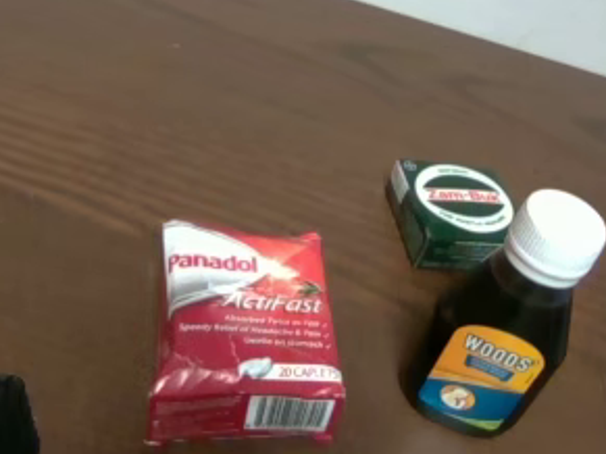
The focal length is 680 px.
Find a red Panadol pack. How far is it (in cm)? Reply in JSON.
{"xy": [246, 384], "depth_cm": 23.8}
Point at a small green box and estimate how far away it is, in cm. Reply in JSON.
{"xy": [450, 203], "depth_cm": 36.0}
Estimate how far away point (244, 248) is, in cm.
28.6
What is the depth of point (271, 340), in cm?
25.1
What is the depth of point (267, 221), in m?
0.356
